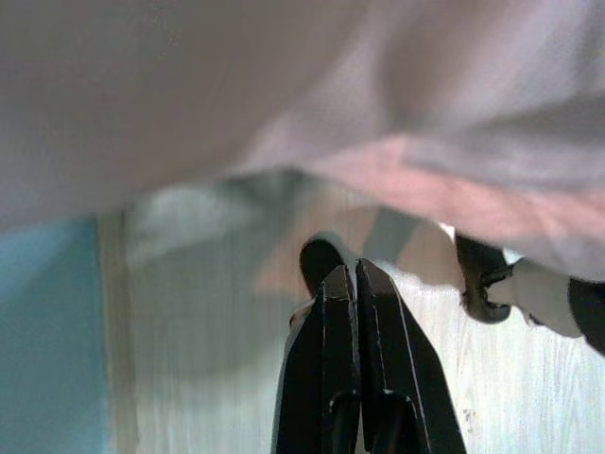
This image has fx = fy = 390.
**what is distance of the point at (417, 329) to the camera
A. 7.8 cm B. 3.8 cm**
A. 7.8 cm

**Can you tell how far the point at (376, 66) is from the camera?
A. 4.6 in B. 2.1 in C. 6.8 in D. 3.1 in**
D. 3.1 in

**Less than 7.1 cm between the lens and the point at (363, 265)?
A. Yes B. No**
B. No

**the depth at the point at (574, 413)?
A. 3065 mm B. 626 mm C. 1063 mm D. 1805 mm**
B. 626 mm

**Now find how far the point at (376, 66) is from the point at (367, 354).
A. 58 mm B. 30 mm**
A. 58 mm

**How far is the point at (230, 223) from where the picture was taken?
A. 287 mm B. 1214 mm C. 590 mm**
C. 590 mm

